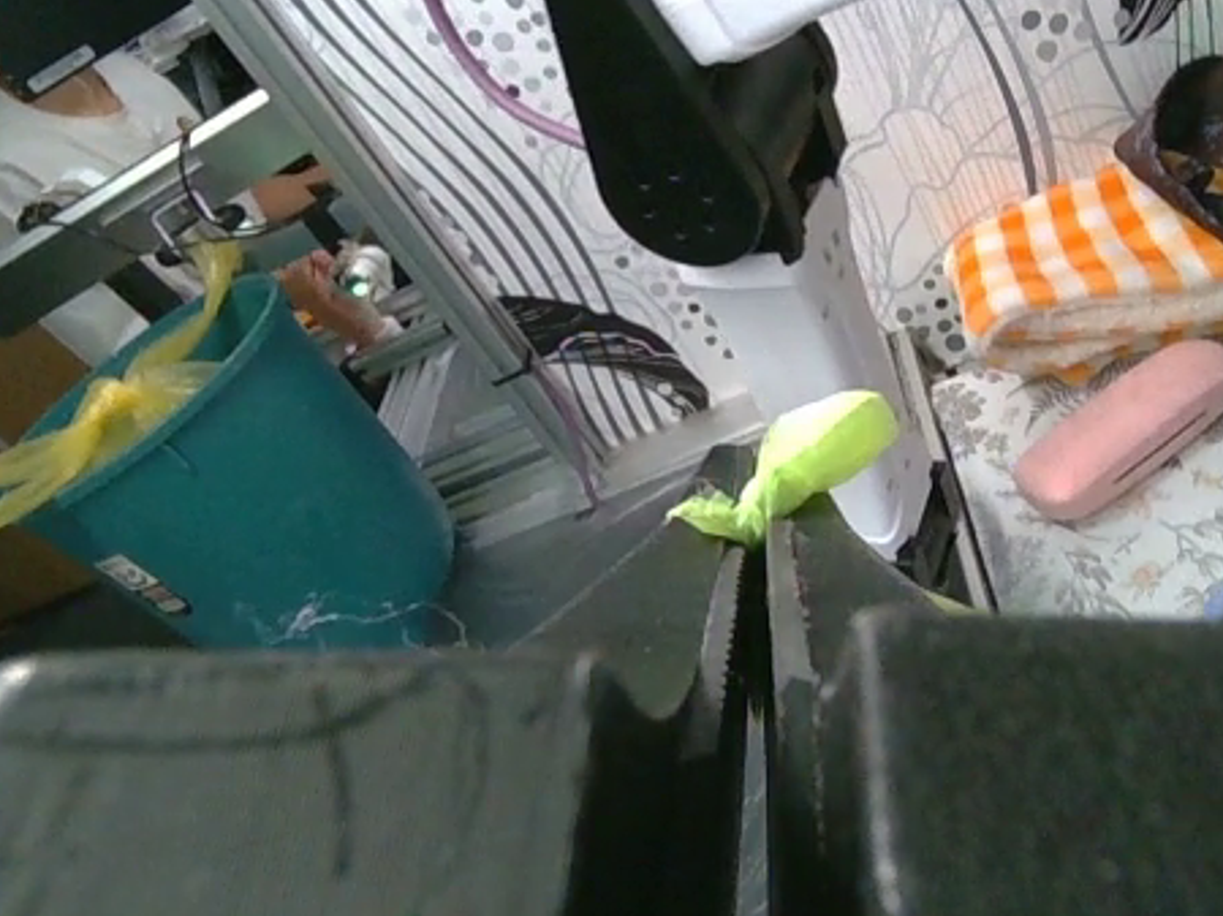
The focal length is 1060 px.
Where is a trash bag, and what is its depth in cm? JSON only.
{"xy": [129, 409], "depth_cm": 75.3}
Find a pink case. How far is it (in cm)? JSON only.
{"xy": [1107, 449], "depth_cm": 66.8}
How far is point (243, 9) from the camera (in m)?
0.689
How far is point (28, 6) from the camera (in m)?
0.760
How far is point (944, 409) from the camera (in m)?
0.808
